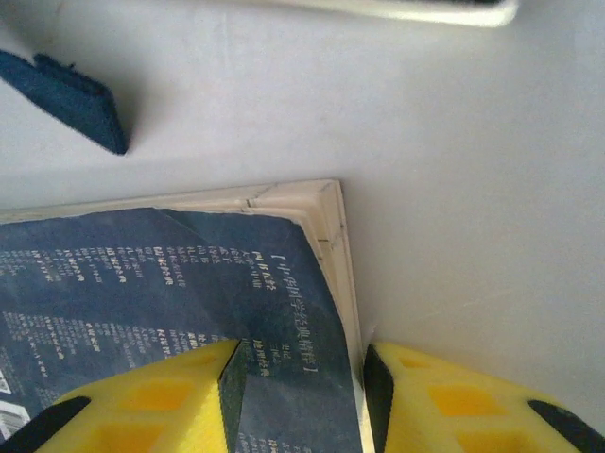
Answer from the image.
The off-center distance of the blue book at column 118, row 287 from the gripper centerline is 0.05m left.
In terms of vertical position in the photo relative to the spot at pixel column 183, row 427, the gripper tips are further up.
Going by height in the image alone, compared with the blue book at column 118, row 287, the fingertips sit lower.
